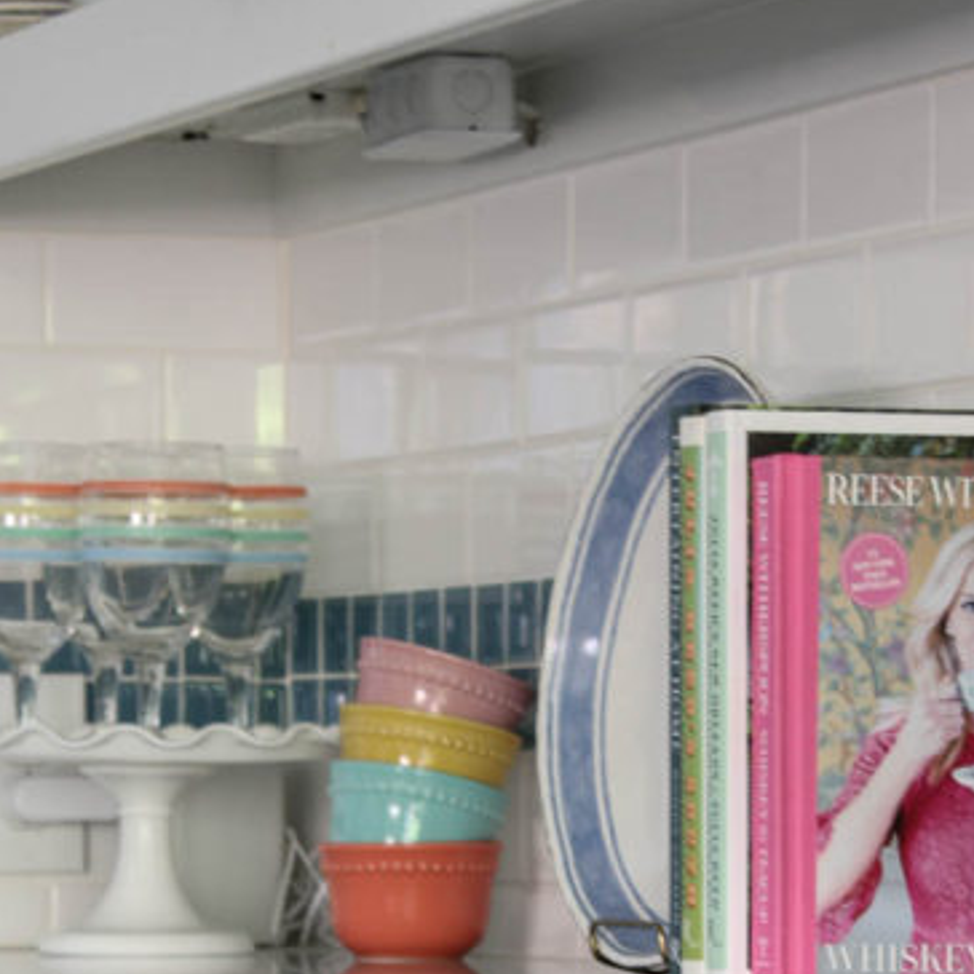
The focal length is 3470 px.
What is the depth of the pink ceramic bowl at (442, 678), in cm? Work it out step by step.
Endpoints: (356, 669), (530, 698)
Physical size ≈ 11.5 cm
Apparent size = √((530 - 356)² + (698 - 669)²) = 176 px
Distance = focal length × physical size / apparent size = 3470 × 11.5 / 176 = 226.7 cm
